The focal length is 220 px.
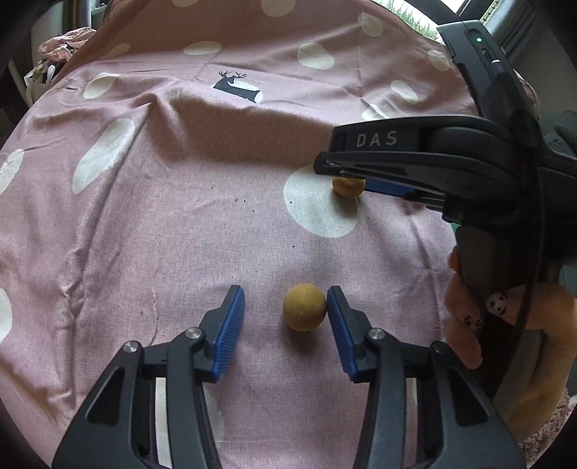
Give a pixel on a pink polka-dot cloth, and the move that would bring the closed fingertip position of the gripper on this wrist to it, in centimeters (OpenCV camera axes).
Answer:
(180, 223), offset (-7.0, -4.3, 0.0)

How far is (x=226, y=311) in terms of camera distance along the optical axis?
0.305ft

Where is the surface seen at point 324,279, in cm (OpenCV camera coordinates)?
(2.3, 2.9, 14.2)

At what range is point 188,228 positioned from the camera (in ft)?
0.429

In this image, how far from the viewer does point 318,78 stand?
270mm

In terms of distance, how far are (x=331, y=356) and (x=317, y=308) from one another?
3.9 centimetres

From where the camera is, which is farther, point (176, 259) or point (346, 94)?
point (346, 94)

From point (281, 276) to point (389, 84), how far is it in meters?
0.414

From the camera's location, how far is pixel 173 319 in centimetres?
10.4

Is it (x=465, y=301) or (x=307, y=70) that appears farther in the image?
(x=307, y=70)

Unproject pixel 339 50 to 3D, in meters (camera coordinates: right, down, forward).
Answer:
(0.091, -0.335, 0.287)

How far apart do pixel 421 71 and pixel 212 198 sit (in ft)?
1.712

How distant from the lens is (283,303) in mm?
115

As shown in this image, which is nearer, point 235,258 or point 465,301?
point 465,301

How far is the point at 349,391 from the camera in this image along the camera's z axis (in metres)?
0.109

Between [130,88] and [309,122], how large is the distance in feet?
0.683

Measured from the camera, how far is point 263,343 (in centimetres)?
11.3

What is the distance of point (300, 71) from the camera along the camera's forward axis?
0.874 ft
